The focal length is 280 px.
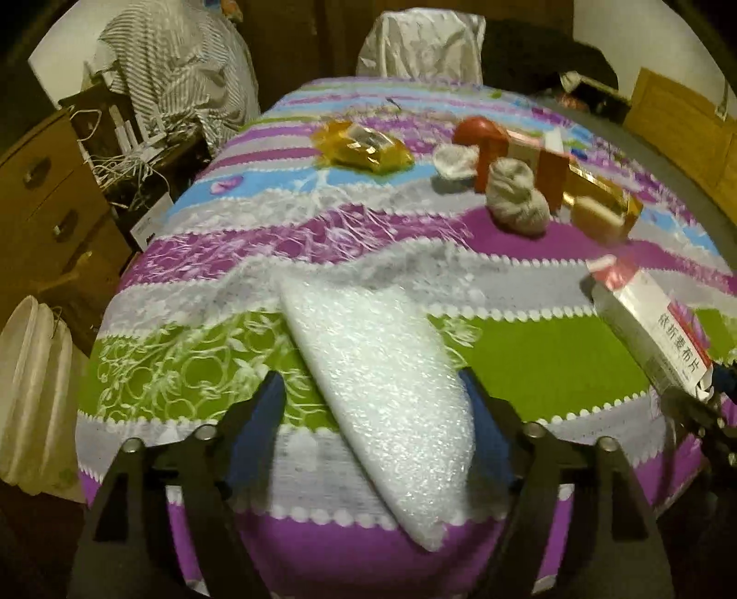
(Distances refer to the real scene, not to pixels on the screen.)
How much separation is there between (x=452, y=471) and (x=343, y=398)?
49 mm

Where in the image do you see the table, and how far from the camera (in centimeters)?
(544, 364), 12.2 centimeters

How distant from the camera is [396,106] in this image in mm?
467

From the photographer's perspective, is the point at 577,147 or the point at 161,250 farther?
the point at 577,147

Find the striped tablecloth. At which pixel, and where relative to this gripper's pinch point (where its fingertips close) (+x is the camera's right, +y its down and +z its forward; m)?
(258, 221), offset (-0.090, -0.102, 0.076)

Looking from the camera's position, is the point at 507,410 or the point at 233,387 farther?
the point at 233,387

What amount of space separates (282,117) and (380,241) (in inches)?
17.98

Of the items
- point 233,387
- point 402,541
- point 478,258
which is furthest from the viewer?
point 478,258

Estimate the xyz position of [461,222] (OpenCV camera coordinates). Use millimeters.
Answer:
(66, -61, 193)

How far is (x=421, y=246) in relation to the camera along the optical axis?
0.164m

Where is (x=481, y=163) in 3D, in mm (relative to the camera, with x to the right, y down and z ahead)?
(98, -127, 216)

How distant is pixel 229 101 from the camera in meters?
1.020

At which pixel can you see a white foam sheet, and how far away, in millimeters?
[383, 396], 101 millimeters

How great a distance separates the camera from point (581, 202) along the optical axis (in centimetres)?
19.5

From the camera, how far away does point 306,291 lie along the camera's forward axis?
0.127m

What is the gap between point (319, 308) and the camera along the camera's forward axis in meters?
0.122

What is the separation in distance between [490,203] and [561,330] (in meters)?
0.114

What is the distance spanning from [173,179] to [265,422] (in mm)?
1063

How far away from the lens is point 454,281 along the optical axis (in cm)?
15.7

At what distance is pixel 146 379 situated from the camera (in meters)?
0.112
